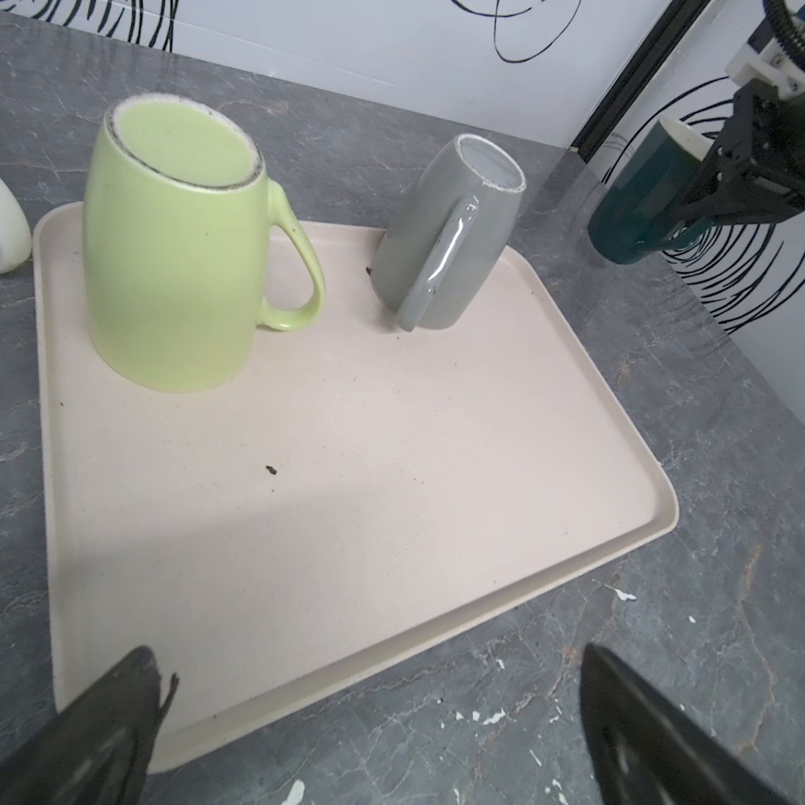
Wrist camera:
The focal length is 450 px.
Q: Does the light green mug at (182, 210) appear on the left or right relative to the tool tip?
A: left
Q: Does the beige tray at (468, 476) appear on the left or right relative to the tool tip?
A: right
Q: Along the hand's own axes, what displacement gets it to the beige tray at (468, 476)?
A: 6.0 cm right; 7.6 cm down; 17.1 cm forward
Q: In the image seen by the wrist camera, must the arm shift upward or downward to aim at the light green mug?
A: up
